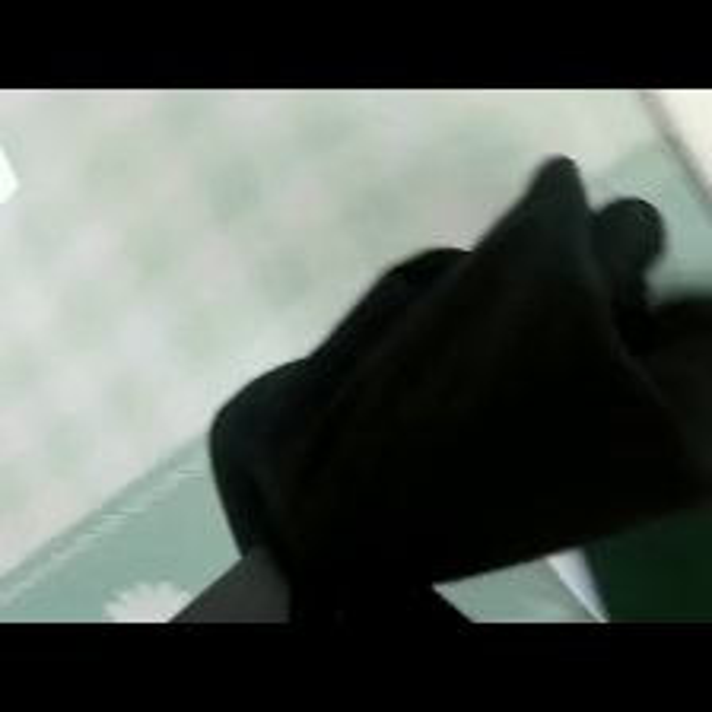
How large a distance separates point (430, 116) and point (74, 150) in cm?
28.7

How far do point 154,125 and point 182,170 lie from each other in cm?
4.4

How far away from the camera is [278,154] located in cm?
53.1

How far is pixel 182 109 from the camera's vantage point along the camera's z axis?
0.55 m

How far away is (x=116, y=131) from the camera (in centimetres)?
57.5

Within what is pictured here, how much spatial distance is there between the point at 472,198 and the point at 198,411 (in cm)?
25.8

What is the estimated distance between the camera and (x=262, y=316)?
1.790ft

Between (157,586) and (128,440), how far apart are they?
5.06 inches

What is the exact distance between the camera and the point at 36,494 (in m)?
0.65

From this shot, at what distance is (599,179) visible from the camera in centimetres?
46.3

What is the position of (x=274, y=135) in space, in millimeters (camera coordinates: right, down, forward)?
(-25, -190, 531)

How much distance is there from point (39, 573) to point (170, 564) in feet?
0.45

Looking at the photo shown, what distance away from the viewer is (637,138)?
1.493ft

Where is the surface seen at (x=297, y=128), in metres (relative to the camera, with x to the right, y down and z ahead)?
(-0.009, -0.192, 0.525)

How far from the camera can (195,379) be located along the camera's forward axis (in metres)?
0.57

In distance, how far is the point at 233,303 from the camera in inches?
21.74

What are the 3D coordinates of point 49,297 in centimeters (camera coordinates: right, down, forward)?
(-21.7, -8.2, 61.0)

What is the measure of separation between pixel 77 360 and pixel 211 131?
0.21 m
